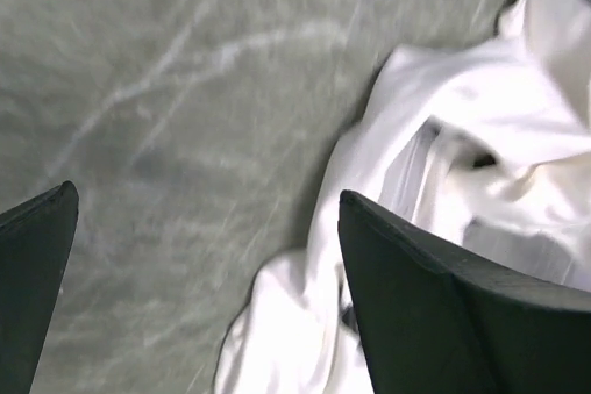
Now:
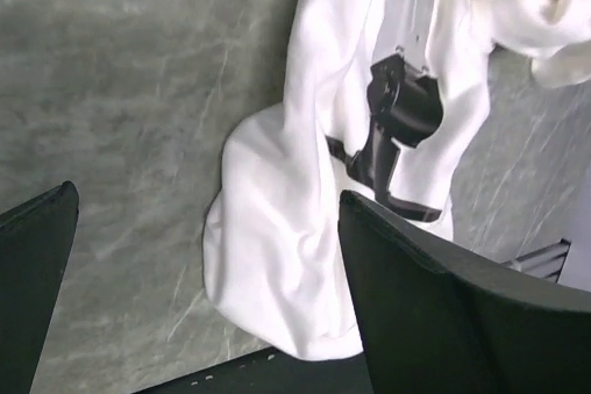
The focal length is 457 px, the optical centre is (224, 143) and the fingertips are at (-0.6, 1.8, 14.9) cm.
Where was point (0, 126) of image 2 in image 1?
[118, 229]
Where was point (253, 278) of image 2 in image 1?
[253, 389]
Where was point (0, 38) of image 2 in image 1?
[140, 171]
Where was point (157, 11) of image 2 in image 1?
[240, 168]
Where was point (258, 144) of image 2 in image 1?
[284, 277]
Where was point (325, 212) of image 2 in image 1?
[322, 345]
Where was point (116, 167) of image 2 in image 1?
[180, 275]
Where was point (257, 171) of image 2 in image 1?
[278, 298]
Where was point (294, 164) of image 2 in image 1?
[305, 299]
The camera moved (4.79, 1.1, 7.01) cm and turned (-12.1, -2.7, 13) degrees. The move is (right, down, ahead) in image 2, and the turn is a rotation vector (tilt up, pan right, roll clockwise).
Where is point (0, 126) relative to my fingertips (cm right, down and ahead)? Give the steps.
Match in image 1: (118, 229)
Lens distortion: small
Corrected for the turn = (118, 229) rotated by (12.1, 2.7, -13) degrees = (153, 150)
Disparity in x = 153 - 0 = 153 px
Pixels from centre = 153 - 224 = -71 px
Depth = (focal length × move right - pixels from centre × move ahead) / disparity = (457 × 4.79 - (-71) × 7.01) / 153 = (2189.03 - (-497.71)) / 153 = 2686.74 / 153 = 17.6 cm
Right of the camera = (x - centre x) × depth / focal length = (0 - 224) × 17.6 / 457 = -8.6 cm
Down from the camera = (y - centre y) × depth / focal length = (126 - 143) × 17.6 / 457 = -0.7 cm
From the fingertips = (right, down, depth) - fingertips = (-8.6, -0.7, 17.6) - (-0.6, 1.8, 14.9) = (-8.0, -2.5, 2.7) cm
Would the fingertips close on that exact spot? no
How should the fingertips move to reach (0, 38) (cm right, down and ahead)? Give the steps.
Match in image 1: (140, 171)
Lens distortion: small
Corrected for the turn = (140, 171) rotated by (12.1, 2.7, -13) degrees = (159, 91)
Disparity in x = 159 - 0 = 159 px
Pixels from centre = 159 - 224 = -65 px
Depth = (focal length × move right - pixels from centre × move ahead) / disparity = (457 × 4.79 - (-65) × 7.01) / 159 = (2189.03 - (-455.65)) / 159 = 2644.68 / 159 = 16.6 cm
Right of the camera = (x - centre x) × depth / focal length = (0 - 224) × 16.6 / 457 = -8.1 cm
Down from the camera = (y - centre y) × depth / focal length = (38 - 143) × 16.6 / 457 = -3.8 cm
From the fingertips = (right, down, depth) - fingertips = (-8.1, -3.8, 16.6) - (-0.6, 1.8, 14.9) = (-7.5, -5.6, 1.7) cm
Would the fingertips close on that exact spot? no
